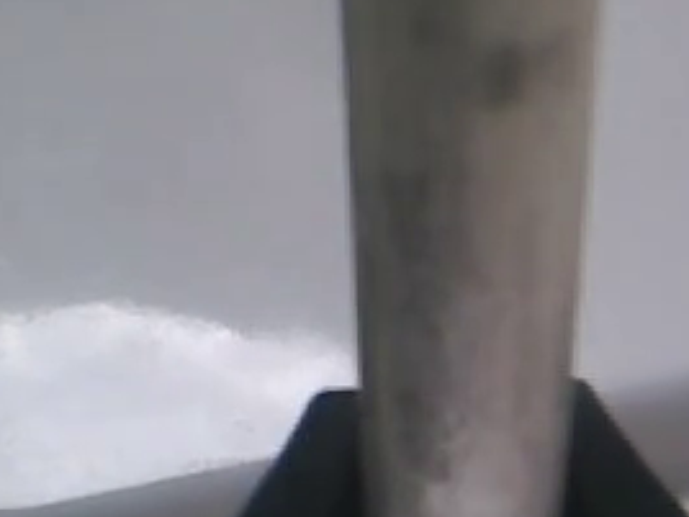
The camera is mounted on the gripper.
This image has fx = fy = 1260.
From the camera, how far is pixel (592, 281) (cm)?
16.8 centimetres.
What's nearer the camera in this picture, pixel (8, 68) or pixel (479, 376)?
Pixel (479, 376).
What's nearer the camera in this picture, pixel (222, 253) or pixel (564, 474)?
Pixel (564, 474).
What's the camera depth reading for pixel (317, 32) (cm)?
13.9 centimetres.
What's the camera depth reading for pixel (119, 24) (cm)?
13.4 centimetres.
